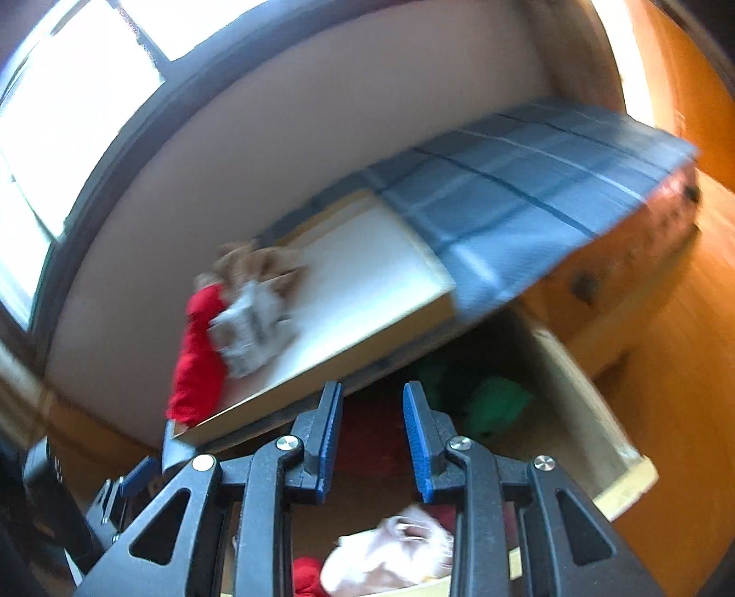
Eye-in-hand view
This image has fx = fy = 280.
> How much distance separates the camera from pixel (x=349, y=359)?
18.5 cm
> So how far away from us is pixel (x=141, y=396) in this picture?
63.2 cm
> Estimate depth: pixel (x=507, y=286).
18.3 cm
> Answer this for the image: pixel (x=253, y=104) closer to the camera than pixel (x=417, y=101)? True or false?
true
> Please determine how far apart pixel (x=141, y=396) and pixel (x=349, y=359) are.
86.5 cm
